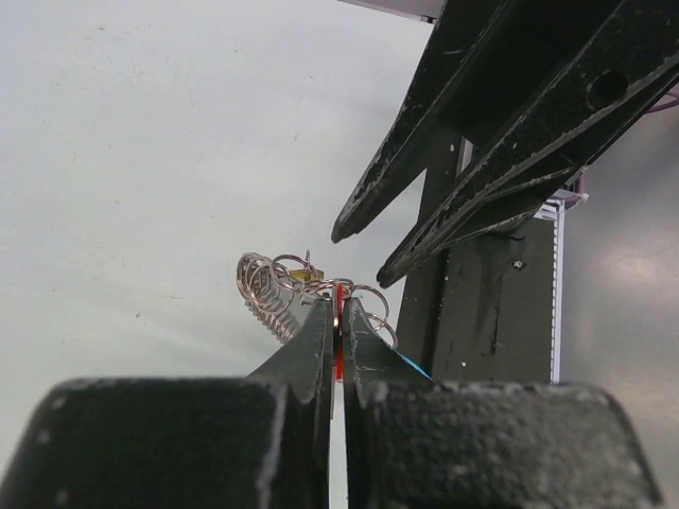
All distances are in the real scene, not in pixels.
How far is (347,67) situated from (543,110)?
0.51m

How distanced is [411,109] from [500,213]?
0.06 m

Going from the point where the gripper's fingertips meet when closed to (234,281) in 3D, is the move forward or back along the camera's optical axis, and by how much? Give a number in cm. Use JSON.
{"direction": "forward", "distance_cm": 27.3}

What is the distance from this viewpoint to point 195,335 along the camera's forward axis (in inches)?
15.61

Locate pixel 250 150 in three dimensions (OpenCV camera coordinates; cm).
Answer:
(-11.0, -12.9, 49.5)

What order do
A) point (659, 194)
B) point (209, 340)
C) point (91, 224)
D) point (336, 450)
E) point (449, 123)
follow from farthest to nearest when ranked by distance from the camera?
point (659, 194) > point (91, 224) > point (209, 340) > point (449, 123) > point (336, 450)

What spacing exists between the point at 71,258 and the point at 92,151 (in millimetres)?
137

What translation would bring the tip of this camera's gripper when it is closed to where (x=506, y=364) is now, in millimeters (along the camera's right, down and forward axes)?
(163, 87, 257)

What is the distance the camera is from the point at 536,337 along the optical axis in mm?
420

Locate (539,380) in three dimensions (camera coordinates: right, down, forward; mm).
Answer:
(192, 120, 402)

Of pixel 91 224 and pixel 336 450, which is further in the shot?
pixel 91 224

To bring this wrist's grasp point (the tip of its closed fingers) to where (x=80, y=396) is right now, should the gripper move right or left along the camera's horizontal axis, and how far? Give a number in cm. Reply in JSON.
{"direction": "left", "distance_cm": 2.0}

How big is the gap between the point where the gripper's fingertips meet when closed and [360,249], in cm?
30.3

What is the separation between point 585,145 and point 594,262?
0.39m

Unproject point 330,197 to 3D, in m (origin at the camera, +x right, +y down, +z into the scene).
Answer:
(-0.014, -0.069, 0.476)

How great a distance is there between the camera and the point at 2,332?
381 mm

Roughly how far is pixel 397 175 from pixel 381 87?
46.2cm

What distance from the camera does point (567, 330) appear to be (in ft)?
1.41

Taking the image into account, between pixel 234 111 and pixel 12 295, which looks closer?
pixel 12 295

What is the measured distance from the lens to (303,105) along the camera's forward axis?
1.746 ft

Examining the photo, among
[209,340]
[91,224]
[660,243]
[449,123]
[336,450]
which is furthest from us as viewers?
[660,243]

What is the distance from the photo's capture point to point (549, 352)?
41.5cm

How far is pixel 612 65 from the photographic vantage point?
0.11 m

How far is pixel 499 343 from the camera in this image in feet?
1.36

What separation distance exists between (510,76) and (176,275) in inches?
14.44

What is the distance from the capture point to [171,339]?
1.289 ft

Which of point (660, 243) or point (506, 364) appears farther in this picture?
point (660, 243)
